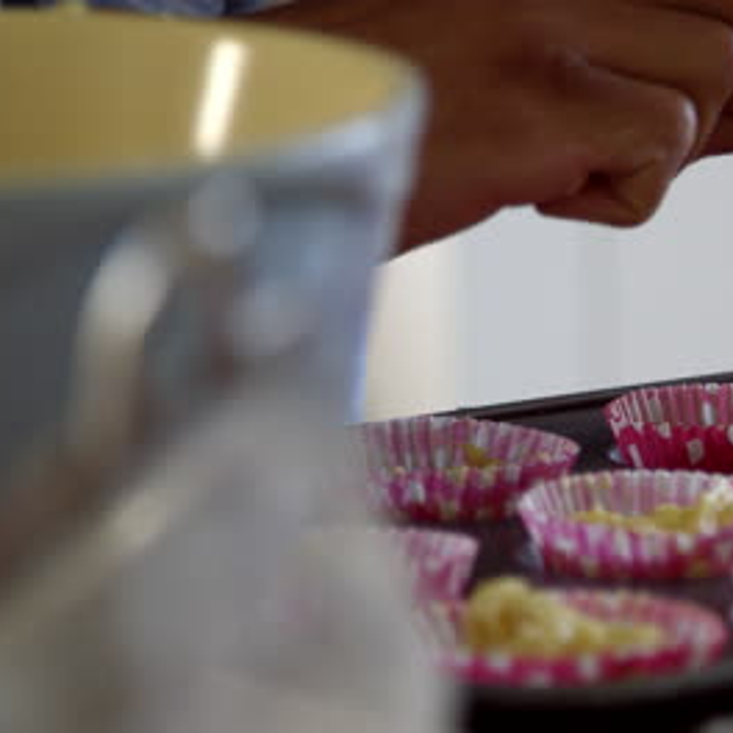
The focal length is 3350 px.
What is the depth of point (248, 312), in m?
0.568
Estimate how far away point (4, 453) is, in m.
0.574
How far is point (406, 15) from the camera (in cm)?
101.6
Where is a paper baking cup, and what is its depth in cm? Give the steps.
Location: (590, 670)
Opposite edges: (440, 656), (728, 634)
Size in the image = √((728 - 440)² + (656 - 634)²) = 289 px
Actual size ≈ 6.8 cm
Distance = focal length × actual size / size in the image = 3350 × 6.8 / 289 = 78.8 cm
